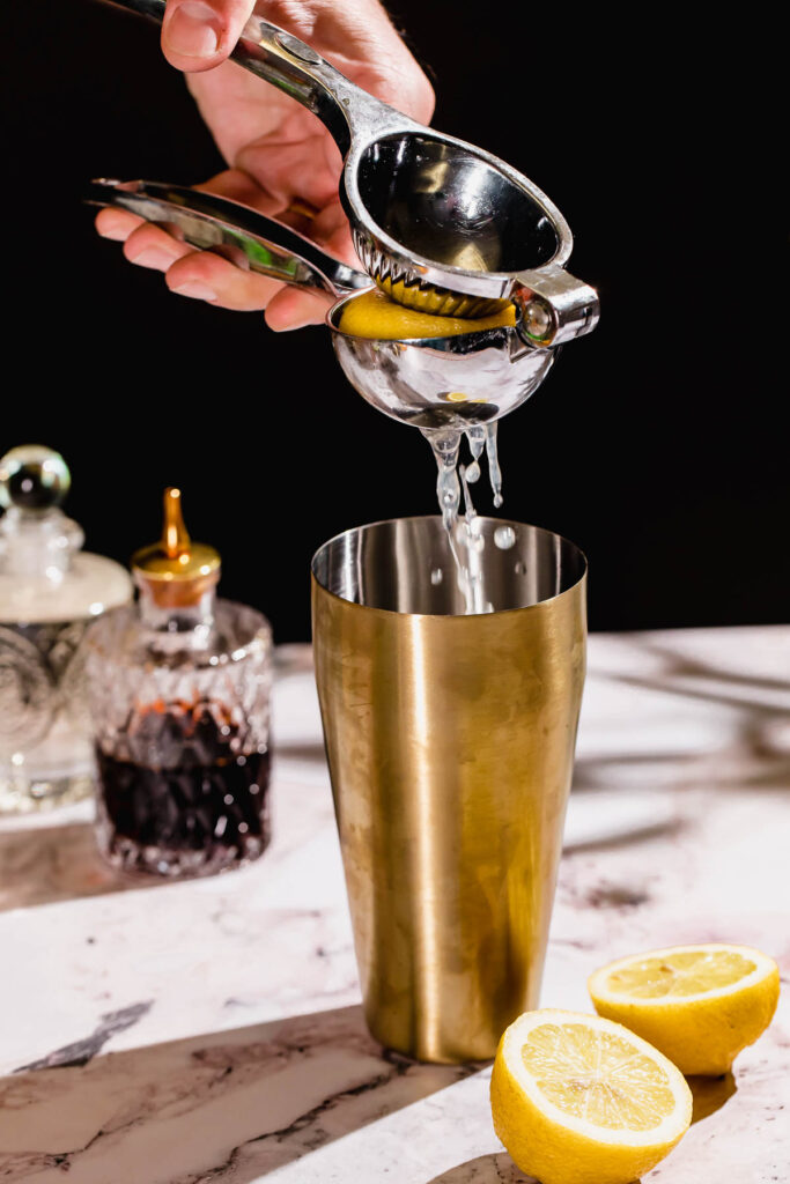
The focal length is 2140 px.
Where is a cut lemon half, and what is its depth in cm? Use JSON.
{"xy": [692, 1001], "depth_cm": 67.2}
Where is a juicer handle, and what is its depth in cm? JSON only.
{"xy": [233, 234], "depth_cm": 74.2}
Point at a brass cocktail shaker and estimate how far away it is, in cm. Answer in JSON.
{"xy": [450, 769], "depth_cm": 66.4}
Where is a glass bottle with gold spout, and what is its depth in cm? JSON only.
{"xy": [182, 717], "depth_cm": 82.1}
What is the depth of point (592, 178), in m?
1.063
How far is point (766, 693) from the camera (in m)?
0.955
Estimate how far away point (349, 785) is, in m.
0.686
